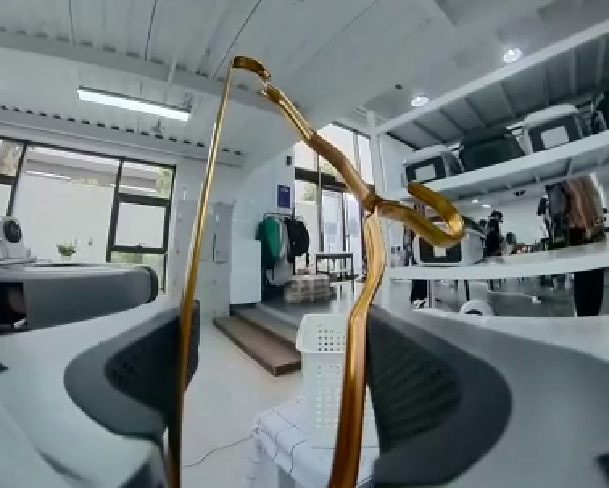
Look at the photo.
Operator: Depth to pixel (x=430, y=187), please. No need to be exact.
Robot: 44 inches.
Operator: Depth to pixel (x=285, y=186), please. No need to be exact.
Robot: 178 inches.
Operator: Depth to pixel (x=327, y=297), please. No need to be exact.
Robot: 146 inches.
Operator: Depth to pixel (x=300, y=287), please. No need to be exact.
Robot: 142 inches.
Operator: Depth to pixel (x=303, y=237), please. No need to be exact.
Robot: 163 inches.
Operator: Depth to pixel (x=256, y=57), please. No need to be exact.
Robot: 68 inches.
